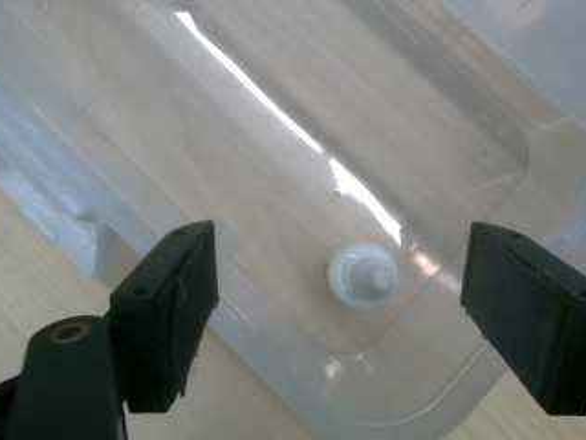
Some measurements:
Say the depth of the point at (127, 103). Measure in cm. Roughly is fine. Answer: 23 centimeters
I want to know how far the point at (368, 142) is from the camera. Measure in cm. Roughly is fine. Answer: 23 centimeters
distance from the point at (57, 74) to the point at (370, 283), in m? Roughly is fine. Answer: 0.22 meters
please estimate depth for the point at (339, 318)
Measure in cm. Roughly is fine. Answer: 22 centimeters
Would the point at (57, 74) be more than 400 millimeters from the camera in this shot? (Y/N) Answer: N
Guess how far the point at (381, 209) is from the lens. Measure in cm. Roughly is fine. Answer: 23 centimeters
